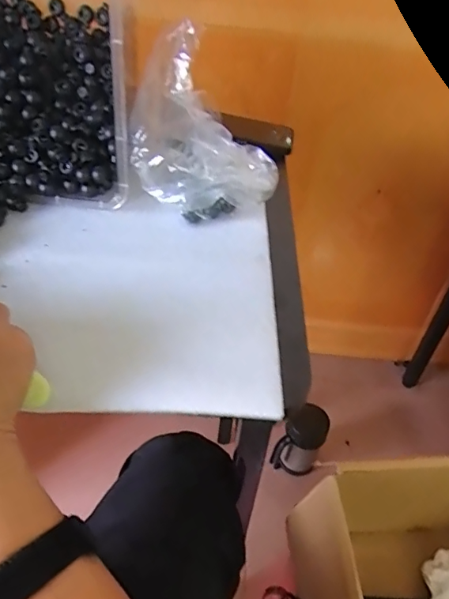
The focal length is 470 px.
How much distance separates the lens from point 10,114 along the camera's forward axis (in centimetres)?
46.1

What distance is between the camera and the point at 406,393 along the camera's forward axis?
129.1cm

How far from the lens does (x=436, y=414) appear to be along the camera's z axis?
1263mm

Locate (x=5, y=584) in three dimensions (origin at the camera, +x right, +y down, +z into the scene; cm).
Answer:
(-10.5, 13.6, 22.5)

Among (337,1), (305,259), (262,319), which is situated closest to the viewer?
(262,319)

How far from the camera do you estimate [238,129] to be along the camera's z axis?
642mm

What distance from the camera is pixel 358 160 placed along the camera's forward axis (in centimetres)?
100.4

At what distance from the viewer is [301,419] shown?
982 millimetres

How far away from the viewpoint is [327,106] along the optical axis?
0.927 m

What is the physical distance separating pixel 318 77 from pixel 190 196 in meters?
0.588

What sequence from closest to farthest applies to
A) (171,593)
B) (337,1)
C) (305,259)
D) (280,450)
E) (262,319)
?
(262,319), (171,593), (337,1), (280,450), (305,259)

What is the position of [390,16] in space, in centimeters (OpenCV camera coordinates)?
(30.5, -52.0, 86.6)

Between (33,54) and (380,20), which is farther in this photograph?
(380,20)

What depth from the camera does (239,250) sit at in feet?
1.419

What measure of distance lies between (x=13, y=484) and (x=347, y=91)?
90.6cm

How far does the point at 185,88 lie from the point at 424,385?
3.547 ft

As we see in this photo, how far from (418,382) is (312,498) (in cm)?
92.7

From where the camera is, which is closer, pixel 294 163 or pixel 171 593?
pixel 171 593

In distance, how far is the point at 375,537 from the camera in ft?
1.853

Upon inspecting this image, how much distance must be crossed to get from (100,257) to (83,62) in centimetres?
21.6

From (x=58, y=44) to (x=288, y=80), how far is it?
19.56 inches

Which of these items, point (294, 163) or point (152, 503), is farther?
point (294, 163)

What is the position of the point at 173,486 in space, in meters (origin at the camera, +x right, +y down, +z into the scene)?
(-0.052, 0.192, 0.484)
